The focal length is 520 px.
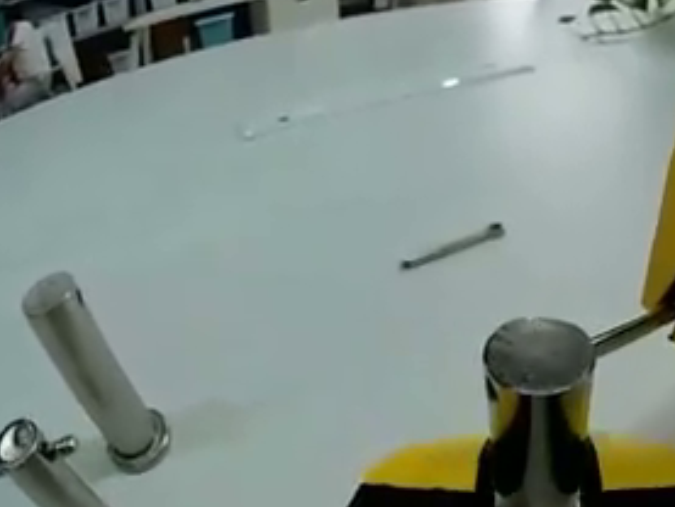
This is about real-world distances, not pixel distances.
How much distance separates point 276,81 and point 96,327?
18.48 inches

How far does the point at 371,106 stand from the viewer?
42.6cm

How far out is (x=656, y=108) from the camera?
334mm

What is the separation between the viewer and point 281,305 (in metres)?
0.217

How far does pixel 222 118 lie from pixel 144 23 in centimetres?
268.6

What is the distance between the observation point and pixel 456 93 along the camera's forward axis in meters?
0.425

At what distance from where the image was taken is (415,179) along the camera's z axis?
293 millimetres

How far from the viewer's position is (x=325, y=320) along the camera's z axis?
0.204m

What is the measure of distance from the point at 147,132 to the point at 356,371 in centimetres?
40.0

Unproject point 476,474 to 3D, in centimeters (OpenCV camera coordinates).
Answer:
(2.3, 4.1, 8.8)

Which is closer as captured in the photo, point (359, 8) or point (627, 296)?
point (627, 296)

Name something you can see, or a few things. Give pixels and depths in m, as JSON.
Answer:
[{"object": "bare pin", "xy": [93, 369], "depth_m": 0.140}]

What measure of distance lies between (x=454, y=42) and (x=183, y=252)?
1.635ft

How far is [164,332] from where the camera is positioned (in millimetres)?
216

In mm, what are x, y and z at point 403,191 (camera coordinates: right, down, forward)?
(36, -34, 282)

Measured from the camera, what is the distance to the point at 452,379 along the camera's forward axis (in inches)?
6.46

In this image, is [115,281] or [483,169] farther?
[483,169]

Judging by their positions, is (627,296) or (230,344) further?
(230,344)
